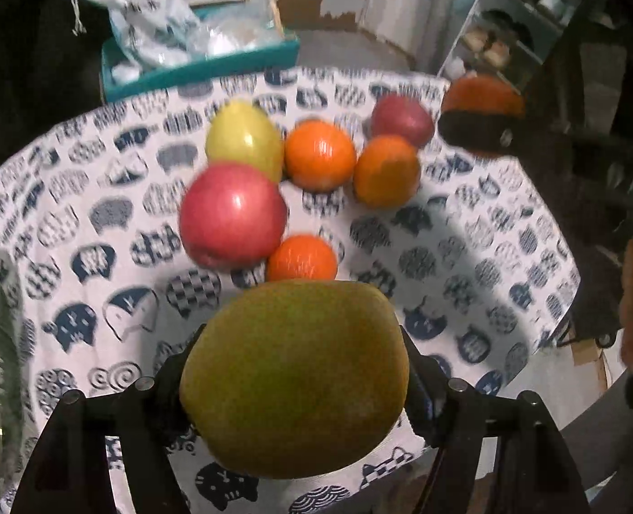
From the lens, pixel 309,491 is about 4.8 in away.
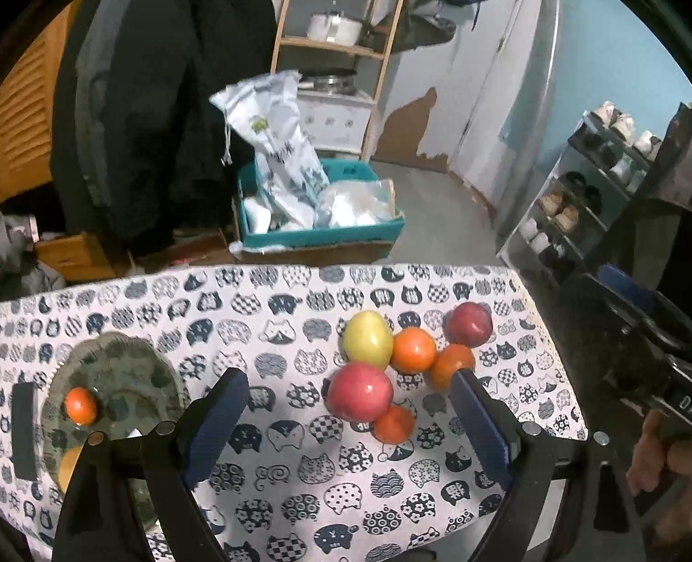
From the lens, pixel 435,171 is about 71.0 in away.
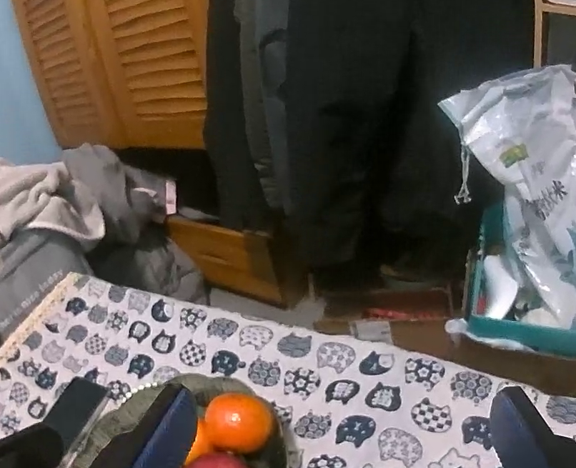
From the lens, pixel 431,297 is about 33.3 in away.
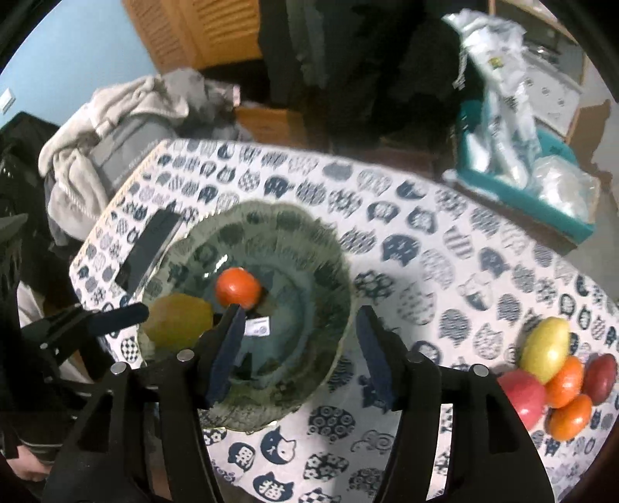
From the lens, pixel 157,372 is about 2.7 in away.
